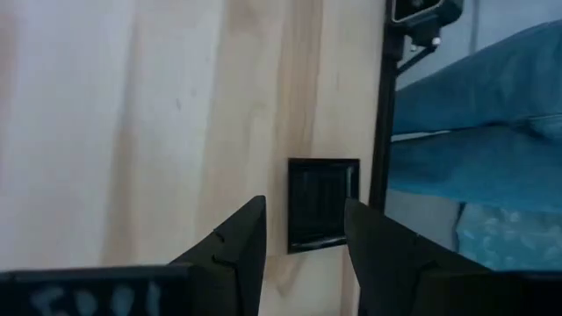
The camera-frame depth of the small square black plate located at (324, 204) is 20 centimeters.
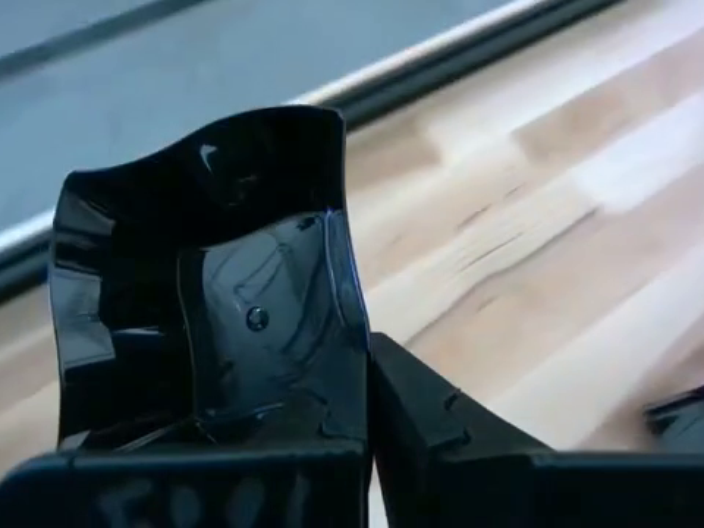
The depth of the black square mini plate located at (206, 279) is 14 centimeters.
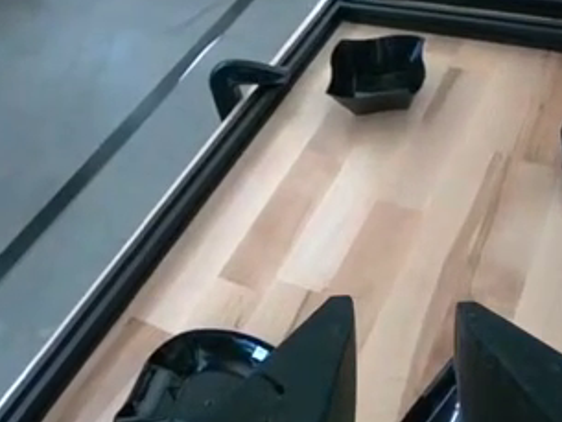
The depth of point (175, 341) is 41 centimeters.
